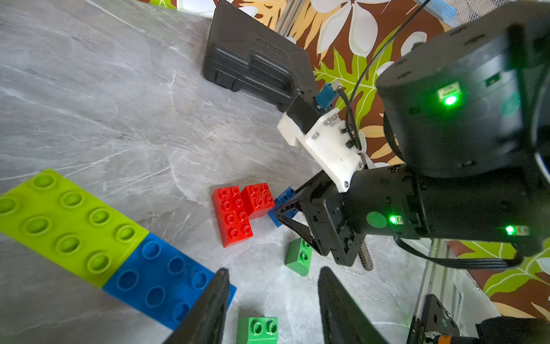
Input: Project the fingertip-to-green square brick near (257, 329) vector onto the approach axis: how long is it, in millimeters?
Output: 35
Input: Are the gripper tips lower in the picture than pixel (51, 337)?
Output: no
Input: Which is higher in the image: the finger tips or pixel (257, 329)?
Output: the finger tips
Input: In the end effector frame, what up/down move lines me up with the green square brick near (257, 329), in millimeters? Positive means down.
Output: 115
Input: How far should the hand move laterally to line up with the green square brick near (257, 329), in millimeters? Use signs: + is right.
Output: -15
